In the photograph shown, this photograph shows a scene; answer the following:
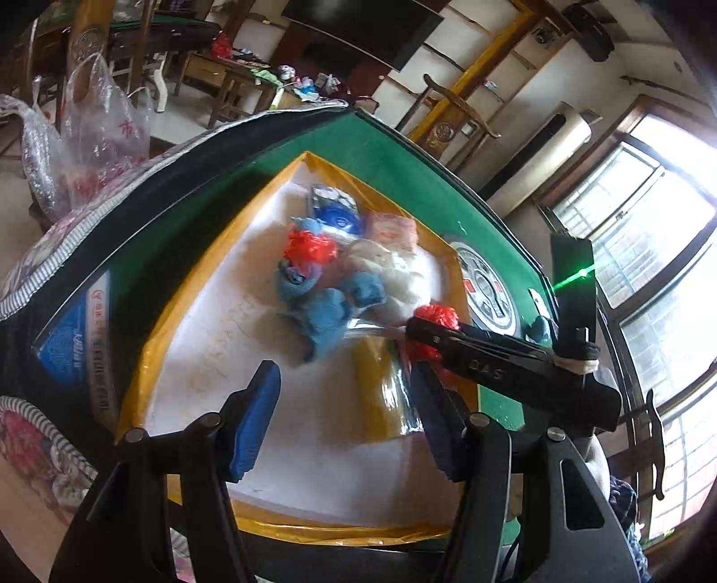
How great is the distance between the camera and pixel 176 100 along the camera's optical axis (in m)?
1.46

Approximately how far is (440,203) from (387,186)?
168mm

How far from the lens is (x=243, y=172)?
257 millimetres

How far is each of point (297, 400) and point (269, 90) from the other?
183.5 cm

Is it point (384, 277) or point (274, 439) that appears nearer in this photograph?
point (274, 439)

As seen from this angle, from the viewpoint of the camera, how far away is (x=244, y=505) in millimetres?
111

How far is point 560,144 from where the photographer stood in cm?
139.1

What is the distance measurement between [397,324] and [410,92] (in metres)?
2.51

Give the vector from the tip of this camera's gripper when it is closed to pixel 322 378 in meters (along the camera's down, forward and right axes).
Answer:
(0.022, 0.052, -0.015)

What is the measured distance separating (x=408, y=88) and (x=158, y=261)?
8.385ft

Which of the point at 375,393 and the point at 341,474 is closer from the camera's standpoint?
the point at 341,474

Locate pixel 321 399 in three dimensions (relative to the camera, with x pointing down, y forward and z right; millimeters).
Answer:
(69, 173, -15)

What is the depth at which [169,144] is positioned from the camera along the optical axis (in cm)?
54.5

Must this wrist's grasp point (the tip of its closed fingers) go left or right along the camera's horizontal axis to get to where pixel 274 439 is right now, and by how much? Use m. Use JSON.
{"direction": "left", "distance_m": 0.041}

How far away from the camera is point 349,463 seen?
15.7 cm

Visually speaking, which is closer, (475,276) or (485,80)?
(475,276)

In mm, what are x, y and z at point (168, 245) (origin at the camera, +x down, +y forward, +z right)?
(-37, 172, -130)

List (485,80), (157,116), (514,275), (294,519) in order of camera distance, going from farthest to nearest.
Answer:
1. (485,80)
2. (157,116)
3. (514,275)
4. (294,519)

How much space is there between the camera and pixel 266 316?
185mm

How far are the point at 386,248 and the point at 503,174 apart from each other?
219.6 cm

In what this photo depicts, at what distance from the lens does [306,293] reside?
0.20m

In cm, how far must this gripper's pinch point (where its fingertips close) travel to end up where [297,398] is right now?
5.5

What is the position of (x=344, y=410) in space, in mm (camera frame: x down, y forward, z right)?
(78, 177, 0)

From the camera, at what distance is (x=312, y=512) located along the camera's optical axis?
12.6 cm

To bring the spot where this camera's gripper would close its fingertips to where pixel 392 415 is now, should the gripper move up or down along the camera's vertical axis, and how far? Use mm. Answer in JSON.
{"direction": "down", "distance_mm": 46}

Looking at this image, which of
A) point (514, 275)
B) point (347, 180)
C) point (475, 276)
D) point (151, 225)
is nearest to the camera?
point (151, 225)

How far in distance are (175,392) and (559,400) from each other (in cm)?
20.8
